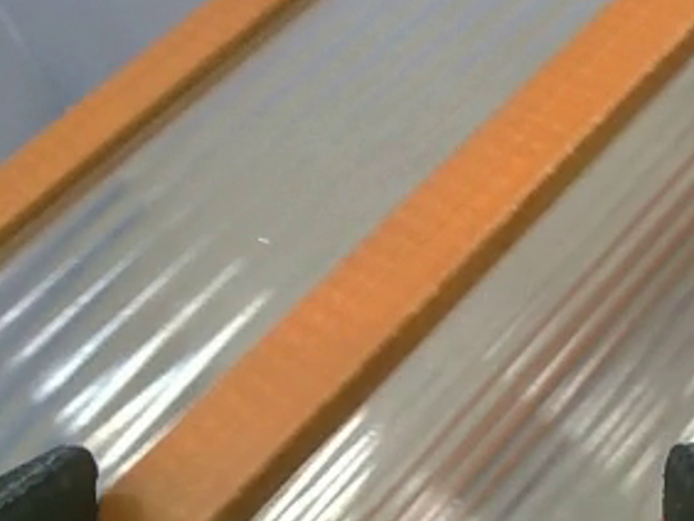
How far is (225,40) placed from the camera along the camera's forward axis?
0.728ft

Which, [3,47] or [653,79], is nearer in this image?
[653,79]

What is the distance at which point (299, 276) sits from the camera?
0.196 m

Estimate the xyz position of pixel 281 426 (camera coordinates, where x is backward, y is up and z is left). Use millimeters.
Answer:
(-153, -27, 10)

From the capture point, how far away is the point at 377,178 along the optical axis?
20.5cm

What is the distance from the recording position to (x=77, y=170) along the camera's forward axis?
21.1cm

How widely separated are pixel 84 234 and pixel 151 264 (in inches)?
0.62

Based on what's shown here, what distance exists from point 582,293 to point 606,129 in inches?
11.52

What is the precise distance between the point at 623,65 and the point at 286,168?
74 mm

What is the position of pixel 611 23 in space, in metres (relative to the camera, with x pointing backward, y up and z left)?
(-0.193, 0.048, -0.054)

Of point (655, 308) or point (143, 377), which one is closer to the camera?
point (143, 377)

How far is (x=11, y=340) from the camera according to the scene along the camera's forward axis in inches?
7.83

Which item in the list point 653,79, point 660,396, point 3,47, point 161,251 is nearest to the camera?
point 653,79

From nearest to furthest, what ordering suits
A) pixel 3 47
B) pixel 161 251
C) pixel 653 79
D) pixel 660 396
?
pixel 653 79, pixel 161 251, pixel 660 396, pixel 3 47

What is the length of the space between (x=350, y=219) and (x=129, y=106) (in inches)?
2.25

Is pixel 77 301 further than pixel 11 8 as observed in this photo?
No

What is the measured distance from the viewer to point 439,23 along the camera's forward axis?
0.736ft

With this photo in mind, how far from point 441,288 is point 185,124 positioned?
0.268 ft

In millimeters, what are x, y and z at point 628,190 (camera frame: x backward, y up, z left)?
(-483, 36, -145)

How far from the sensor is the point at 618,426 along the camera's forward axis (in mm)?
436

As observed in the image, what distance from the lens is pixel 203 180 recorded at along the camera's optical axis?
21.2 cm

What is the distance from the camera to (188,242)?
0.207 metres
